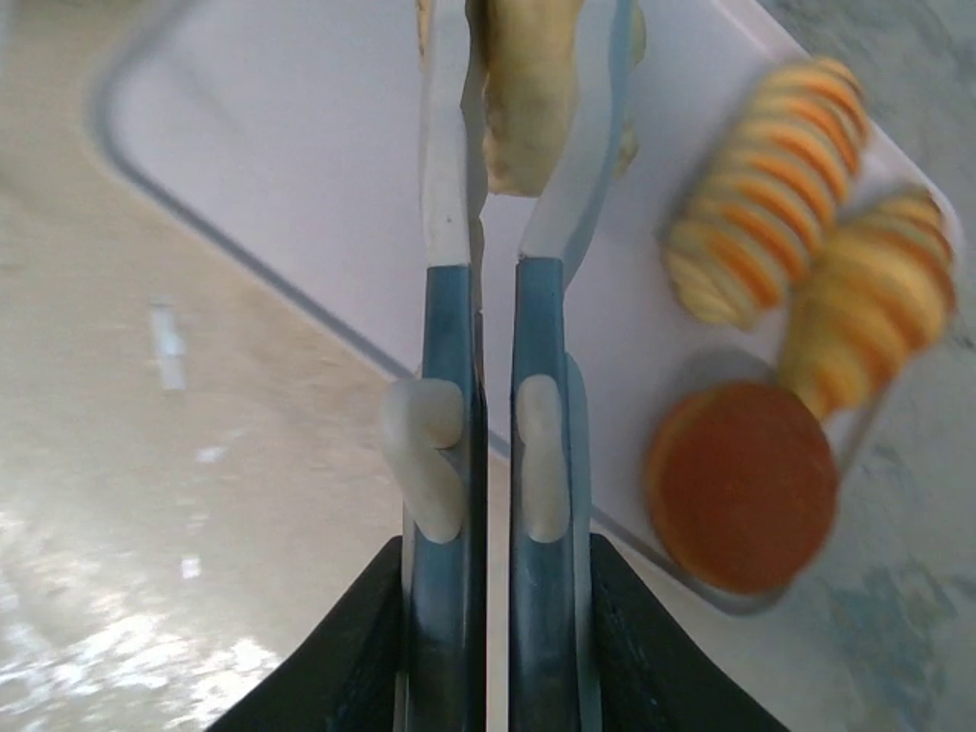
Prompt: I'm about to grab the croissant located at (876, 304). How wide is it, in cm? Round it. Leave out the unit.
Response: 6

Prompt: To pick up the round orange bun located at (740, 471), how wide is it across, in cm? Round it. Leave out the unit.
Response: 8

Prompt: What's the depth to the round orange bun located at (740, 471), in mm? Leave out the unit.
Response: 249

